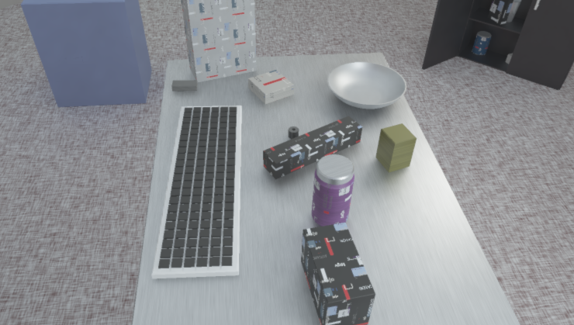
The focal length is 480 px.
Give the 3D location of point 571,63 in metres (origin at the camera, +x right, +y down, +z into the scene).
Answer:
(1.364, -0.476, 2.318)

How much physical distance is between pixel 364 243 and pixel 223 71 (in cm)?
57.1

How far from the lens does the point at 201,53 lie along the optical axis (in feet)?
3.608

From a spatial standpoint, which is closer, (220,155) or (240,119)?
(220,155)

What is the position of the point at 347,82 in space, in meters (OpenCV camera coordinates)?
(0.141, -0.188, 1.142)

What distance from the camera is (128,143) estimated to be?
204.2 cm

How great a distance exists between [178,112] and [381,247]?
53.4 centimetres

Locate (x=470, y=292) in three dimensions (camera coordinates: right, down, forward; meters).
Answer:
(0.278, 0.197, 0.729)

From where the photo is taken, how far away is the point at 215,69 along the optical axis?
114.1cm

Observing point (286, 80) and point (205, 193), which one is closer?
point (205, 193)

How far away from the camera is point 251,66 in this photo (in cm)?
117.5

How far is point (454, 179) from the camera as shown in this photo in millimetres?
1919

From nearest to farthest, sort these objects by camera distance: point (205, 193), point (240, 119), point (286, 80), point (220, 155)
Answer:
point (205, 193), point (220, 155), point (240, 119), point (286, 80)

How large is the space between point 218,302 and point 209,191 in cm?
21.3

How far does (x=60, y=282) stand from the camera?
1.530m

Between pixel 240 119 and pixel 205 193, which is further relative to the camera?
pixel 240 119

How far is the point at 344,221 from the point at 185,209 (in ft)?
0.885

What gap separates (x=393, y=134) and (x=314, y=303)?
357 millimetres

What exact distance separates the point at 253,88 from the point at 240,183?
12.15 inches

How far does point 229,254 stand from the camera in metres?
0.753

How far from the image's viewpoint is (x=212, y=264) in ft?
2.420

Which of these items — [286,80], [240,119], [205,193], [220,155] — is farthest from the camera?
[286,80]

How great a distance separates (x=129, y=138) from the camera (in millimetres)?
2069
